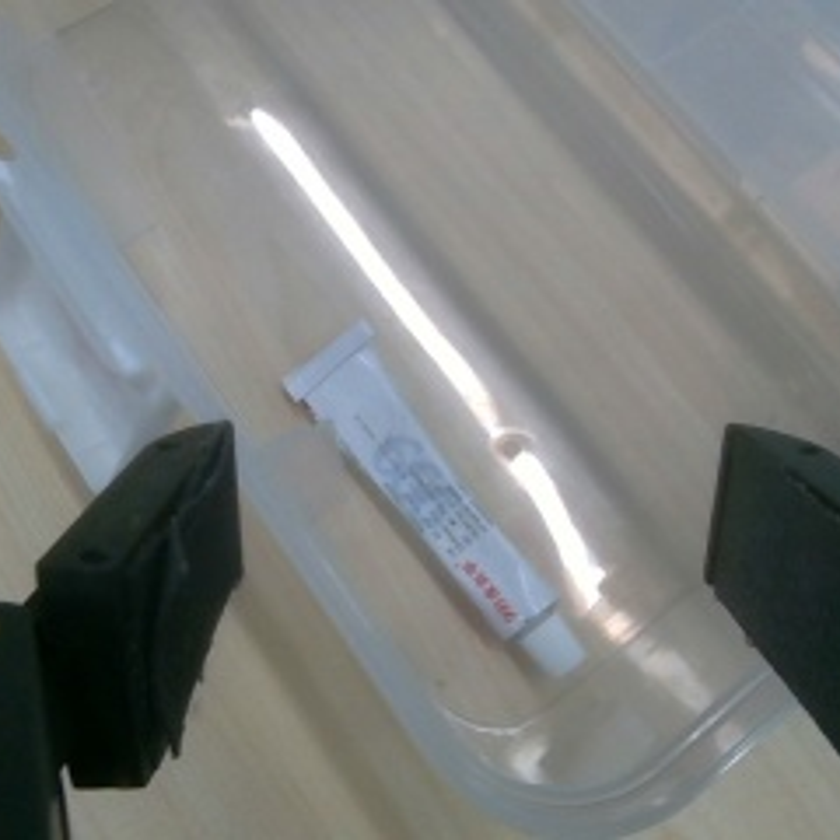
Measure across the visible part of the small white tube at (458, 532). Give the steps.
Physical span ≈ 12.4 cm
Endpoints: (322, 351), (563, 673)
Span in pixels = sqrt((563 - 322)^2 + (673 - 351)^2) = 402 px
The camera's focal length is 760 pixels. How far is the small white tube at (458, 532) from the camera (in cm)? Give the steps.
Distance from the camera = focal length * physical span / span in pixels = 760 * 12.4 / 402 = 23.4 cm
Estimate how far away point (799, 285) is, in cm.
27.5
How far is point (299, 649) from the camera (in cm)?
23.9
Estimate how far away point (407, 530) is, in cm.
24.9
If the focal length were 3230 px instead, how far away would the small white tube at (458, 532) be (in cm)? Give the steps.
Distance from the camera = focal length * physical span / span in pixels = 3230 * 12.4 / 402 = 99.6 cm
